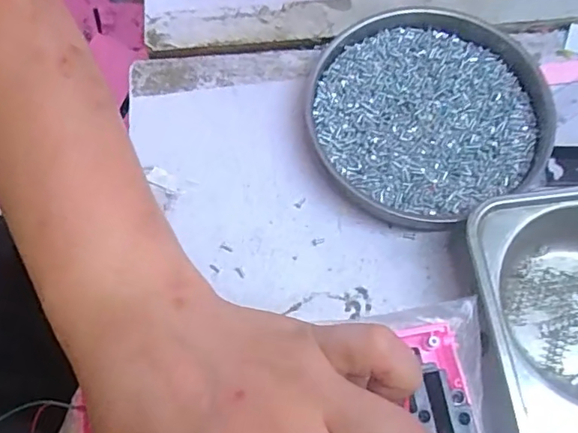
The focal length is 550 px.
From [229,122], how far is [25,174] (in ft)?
0.446

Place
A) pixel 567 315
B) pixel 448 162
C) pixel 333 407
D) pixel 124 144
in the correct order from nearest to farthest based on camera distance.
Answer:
pixel 333 407
pixel 124 144
pixel 567 315
pixel 448 162

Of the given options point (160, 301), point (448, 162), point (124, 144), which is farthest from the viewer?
point (448, 162)

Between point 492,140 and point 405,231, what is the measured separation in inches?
3.00

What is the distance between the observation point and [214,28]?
352 millimetres

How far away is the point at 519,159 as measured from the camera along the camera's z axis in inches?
12.19

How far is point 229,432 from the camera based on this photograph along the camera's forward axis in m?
0.173

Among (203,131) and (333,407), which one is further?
(203,131)

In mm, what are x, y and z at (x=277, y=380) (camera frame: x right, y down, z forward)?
(-4, 55, 186)

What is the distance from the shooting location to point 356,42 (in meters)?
0.335

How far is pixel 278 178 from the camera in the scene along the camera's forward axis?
32.0cm

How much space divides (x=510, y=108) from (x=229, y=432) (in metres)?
0.250

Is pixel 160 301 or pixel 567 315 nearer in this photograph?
pixel 160 301

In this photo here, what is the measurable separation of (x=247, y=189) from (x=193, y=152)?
0.132ft

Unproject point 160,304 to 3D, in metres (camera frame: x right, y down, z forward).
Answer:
(-0.048, 0.033, 0.205)

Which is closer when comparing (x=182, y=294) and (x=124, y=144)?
(x=182, y=294)

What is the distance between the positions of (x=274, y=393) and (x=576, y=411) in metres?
0.152

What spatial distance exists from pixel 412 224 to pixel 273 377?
0.149 m

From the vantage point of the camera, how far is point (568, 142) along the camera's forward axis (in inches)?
12.55

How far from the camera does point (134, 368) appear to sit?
19.1 centimetres

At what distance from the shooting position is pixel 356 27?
1.076 ft

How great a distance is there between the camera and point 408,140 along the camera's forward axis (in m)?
0.321

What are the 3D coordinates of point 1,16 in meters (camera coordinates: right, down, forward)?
(-0.127, -0.089, 0.247)
